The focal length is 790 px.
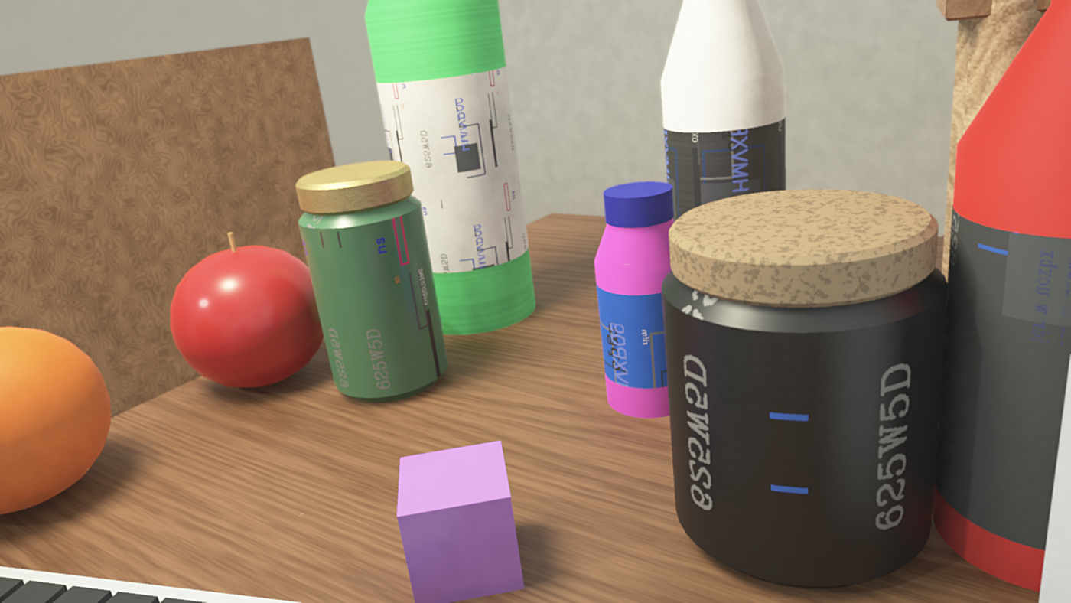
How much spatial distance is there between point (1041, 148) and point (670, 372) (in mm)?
119

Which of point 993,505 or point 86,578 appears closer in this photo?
point 993,505

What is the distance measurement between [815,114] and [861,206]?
110.40 inches

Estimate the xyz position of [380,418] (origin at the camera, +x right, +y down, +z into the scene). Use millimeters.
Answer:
(-76, 58, 391)

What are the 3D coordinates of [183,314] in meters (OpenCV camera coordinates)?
(-0.181, 0.006, 0.408)

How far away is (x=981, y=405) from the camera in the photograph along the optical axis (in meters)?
0.233

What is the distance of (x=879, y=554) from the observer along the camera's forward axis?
0.783 feet

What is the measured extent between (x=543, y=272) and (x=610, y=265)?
23.5 cm

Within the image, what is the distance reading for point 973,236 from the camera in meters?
0.223

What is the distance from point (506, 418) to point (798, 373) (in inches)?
7.21

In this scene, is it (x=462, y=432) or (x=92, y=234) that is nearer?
(x=462, y=432)

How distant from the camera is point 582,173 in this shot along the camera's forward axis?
359.2 cm

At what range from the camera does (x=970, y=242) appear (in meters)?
0.225

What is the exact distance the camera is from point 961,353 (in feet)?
0.778

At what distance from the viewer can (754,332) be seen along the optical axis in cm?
21.9

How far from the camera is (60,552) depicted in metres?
0.315

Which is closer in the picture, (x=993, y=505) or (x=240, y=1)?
(x=993, y=505)

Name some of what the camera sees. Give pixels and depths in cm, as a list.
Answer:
- block (458,524): 25.3 cm
